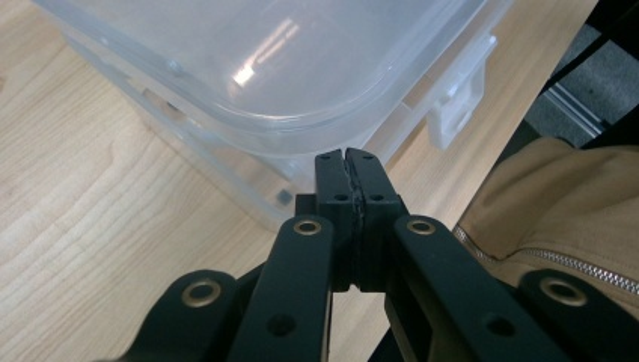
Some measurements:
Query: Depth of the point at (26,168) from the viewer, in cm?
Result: 23.9 centimeters.
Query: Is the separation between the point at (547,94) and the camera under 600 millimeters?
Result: No.
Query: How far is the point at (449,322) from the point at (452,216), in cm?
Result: 25.8 centimeters.
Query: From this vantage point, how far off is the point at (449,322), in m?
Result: 0.052 meters.
